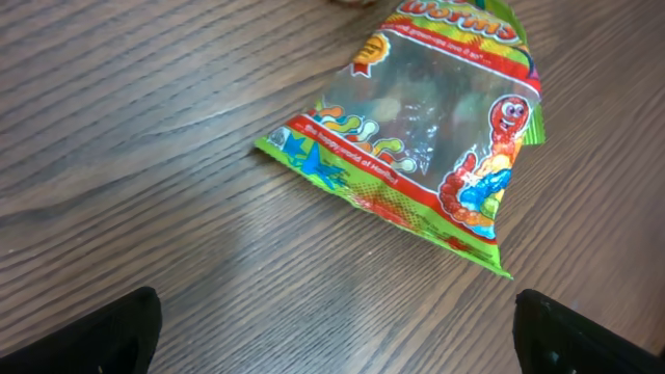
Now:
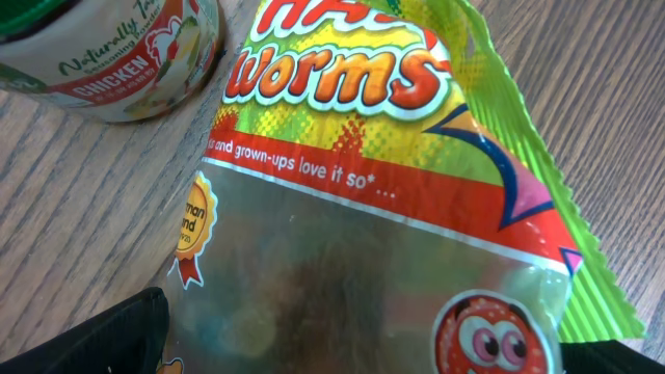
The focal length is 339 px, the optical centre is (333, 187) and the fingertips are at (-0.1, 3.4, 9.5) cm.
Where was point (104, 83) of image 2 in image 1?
out of view
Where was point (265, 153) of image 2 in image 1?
[429, 36]
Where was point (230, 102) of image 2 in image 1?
[404, 13]
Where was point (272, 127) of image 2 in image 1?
[435, 28]
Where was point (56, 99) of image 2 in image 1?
out of view
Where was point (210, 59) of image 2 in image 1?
out of view
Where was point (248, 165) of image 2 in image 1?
[417, 38]
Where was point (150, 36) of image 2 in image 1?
out of view
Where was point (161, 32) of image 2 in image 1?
out of view
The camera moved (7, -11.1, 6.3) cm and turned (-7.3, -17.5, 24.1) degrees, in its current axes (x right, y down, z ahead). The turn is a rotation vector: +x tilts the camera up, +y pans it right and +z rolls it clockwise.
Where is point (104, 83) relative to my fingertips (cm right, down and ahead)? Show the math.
Match in image 1: out of view, so can't triangulate
Depth ≈ 8.2 cm
Right of the camera = (x - centre x) · depth / focal length = (104 - 333) · 8.2 / 339 = -5.5 cm
Down from the camera = (y - centre y) · depth / focal length = (83 - 187) · 8.2 / 339 = -2.5 cm
From the fingertips = (right, down, depth) - fingertips = (-5.5, -2.5, 8.2) - (-0.1, 3.4, 9.5) = (-5.4, -5.9, -1.3) cm
If I closed now, would that point be between the fingertips? no
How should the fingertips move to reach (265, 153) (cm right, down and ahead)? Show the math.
Match in image 1: (429, 36)
Lens distortion: small
Corrected for the turn = (429, 36) rotated by (7.3, 17.5, -24.1) degrees = (465, -97)
Parallax in y = -97 - 153 = -250 px
Pixels from centre = -97 - 187 = -284 px
Depth = (focal length · move down - pixels from centre · move ahead) / parallax = (339 · (-11.1) - (-284) · 6.3) / (-250) = (-3762.9 - (-1789.2)) / (-250) = -1973.7 / (-250) = 7.9 cm
Right of the camera = (x - centre x) · depth / focal length = (265 - 333) · 7.9 / 339 = -1.6 cm
Down from the camera = (y - centre y) · depth / focal length = (153 - 187) · 7.9 / 339 = -0.8 cm
From the fingertips = (right, down, depth) - fingertips = (-1.6, -0.8, 7.9) - (-0.1, 3.4, 9.5) = (-1.5, -4.2, -1.6) cm
If I closed now, would that point be between the fingertips? no
